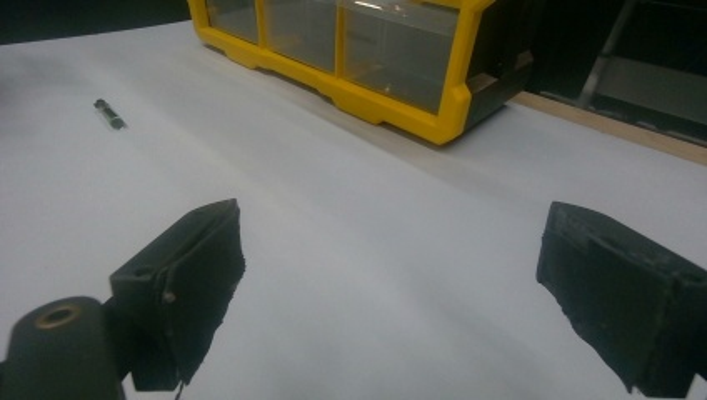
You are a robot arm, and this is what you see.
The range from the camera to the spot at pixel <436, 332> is 18 cm.
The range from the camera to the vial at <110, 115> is 32 cm.
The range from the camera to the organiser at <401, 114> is 31 cm.
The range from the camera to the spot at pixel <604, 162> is 30 cm.
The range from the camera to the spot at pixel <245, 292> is 19 cm.
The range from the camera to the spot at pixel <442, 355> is 17 cm.
